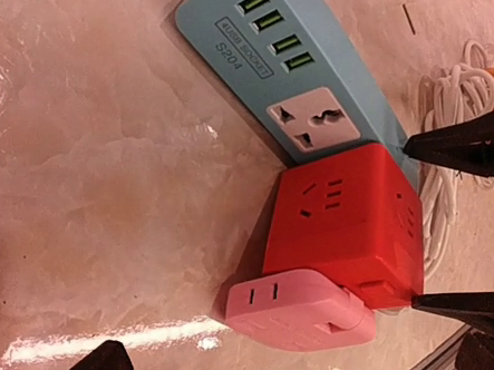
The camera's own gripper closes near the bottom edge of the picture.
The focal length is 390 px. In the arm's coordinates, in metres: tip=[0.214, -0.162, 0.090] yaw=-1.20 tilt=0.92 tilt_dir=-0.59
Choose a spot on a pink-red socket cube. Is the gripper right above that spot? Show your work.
Pink-red socket cube: at (290, 311)
Spot straight below the gripper: (144, 295)
Gap right in the picture: about 0.044 m
Gap up in the picture: about -0.008 m
Picture right, in the arm's axes = (cos(yaw), sin(yaw)) = (cos(-1.20), sin(-1.20)) = (0.362, -0.932)
Picture up, in the arm's axes = (-sin(yaw), cos(yaw)) = (0.932, 0.362)
Move = gap right * picture right + gap up * picture up = 0.044 * (0.362, -0.932) + (-0.008) * (0.932, 0.362) = (0.008, -0.044) m
Goal = tip + move = (0.214, -0.162) + (0.008, -0.044) = (0.222, -0.206) m
Length of the move = sqrt(0.008^2 + (-0.044)^2) = 0.045 m
Lined up (within 0.02 m)? 0.045 >= 0.02, so no
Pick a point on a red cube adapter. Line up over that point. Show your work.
Red cube adapter: at (347, 222)
Spot straight below the gripper: (144, 295)
Gap right in the picture: about 0.065 m
Gap up in the picture: about 0.028 m
Picture right, in the arm's axes = (cos(yaw), sin(yaw)) = (cos(-1.20), sin(-1.20)) = (0.362, -0.932)
Picture up, in the arm's axes = (-sin(yaw), cos(yaw)) = (0.932, 0.362)
Move = gap right * picture right + gap up * picture up = 0.065 * (0.362, -0.932) + 0.028 * (0.932, 0.362) = (0.050, -0.050) m
Goal = tip + move = (0.214, -0.162) + (0.050, -0.050) = (0.264, -0.212) m
Length of the move = sqrt(0.050^2 + (-0.050)^2) = 0.071 m
Lined up already (within 0.02 m)? 0.071 >= 0.02, so no
